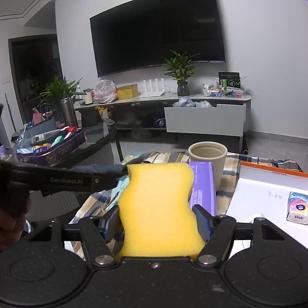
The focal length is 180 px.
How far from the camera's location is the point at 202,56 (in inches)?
53.68

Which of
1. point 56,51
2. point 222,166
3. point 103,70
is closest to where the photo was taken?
point 222,166

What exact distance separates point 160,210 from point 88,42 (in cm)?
235.2

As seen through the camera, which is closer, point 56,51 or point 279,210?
point 279,210

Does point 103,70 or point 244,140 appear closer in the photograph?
point 244,140

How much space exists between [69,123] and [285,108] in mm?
1762

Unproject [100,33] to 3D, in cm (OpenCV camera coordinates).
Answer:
(-61.4, -140.1, 160.0)

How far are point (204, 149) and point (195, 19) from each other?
147.5 centimetres

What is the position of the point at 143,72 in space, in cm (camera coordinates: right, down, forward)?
(-11.2, -86.4, 171.6)

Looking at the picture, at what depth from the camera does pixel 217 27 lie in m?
1.176

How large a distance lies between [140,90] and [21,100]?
2.581 m

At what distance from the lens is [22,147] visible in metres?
0.589

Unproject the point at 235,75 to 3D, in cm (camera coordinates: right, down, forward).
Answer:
(69.6, -69.3, 128.8)

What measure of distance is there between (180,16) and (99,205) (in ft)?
5.522

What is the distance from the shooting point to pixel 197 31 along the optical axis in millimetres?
1271

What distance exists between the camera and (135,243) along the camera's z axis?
0.102 metres

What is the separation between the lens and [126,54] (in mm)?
1635

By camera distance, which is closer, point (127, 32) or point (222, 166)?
point (222, 166)

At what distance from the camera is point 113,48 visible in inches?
64.92

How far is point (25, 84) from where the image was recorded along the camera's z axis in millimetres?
2602

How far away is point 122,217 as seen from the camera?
12.1cm

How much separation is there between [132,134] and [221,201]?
5.117 feet

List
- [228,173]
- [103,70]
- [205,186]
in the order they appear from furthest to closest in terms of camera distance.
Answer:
1. [103,70]
2. [228,173]
3. [205,186]
